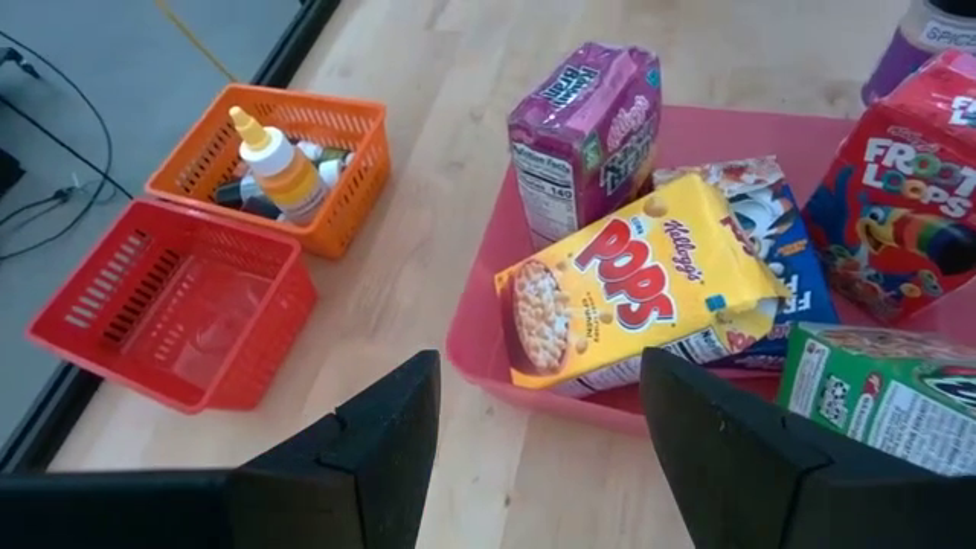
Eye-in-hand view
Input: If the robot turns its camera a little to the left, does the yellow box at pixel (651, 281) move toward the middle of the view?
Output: No
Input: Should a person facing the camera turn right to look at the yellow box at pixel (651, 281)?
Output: No
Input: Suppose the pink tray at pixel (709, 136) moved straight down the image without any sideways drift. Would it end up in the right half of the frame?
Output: Yes
